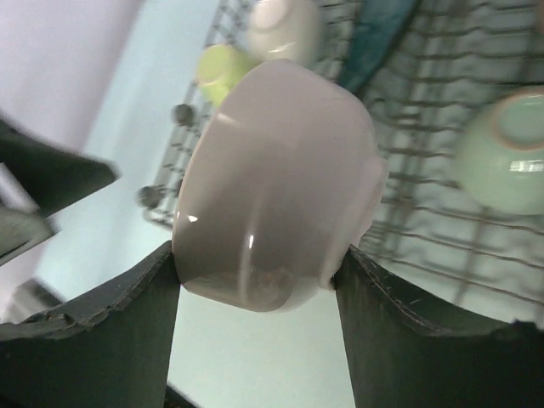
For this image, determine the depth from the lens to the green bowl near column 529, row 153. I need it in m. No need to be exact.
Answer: about 0.28 metres
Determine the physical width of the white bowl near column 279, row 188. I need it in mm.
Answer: about 66 millimetres
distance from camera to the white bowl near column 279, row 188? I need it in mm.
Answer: about 115 millimetres
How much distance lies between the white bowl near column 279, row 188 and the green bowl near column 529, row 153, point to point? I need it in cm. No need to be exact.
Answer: about 26 centimetres
